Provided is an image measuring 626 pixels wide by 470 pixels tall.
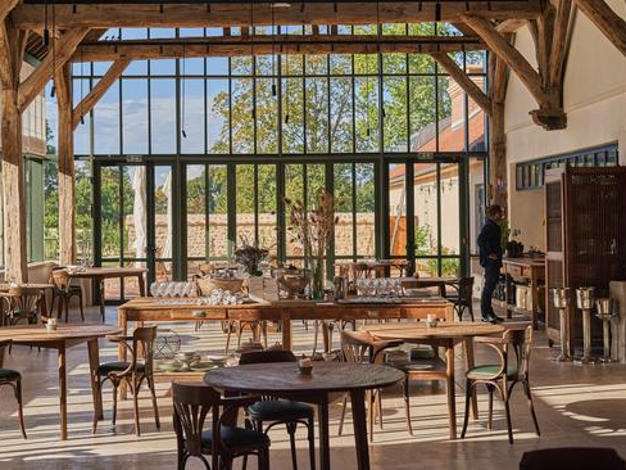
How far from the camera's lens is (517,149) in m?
18.1

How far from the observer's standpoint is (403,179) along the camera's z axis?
20.4 m

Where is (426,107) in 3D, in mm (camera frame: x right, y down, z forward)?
(2278, -2563, 20498)

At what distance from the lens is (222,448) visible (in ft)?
17.5

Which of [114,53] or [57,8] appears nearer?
[57,8]

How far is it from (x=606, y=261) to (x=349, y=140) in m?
9.16

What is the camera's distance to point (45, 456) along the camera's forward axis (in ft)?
23.6

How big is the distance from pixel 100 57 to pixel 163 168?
9.82 feet

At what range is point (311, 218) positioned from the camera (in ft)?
30.9

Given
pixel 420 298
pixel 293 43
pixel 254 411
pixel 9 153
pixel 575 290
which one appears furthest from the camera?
pixel 293 43

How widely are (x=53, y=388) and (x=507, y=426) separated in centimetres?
476

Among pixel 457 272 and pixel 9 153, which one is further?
pixel 457 272

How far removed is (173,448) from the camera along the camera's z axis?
24.4 ft

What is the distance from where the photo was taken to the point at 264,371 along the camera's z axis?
589 centimetres

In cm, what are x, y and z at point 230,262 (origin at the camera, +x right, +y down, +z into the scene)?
(-158, 53, 1939)

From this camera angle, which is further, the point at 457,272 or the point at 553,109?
the point at 457,272

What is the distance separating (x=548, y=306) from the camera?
13.1 m

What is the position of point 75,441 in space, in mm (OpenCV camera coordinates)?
(-1811, 1567, 7705)

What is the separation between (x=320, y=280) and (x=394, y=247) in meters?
10.8

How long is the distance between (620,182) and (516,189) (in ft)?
21.6

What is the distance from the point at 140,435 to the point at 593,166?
7605 mm

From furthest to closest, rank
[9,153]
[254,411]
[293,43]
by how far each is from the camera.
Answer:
[293,43], [9,153], [254,411]

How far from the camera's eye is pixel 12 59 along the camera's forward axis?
14464mm
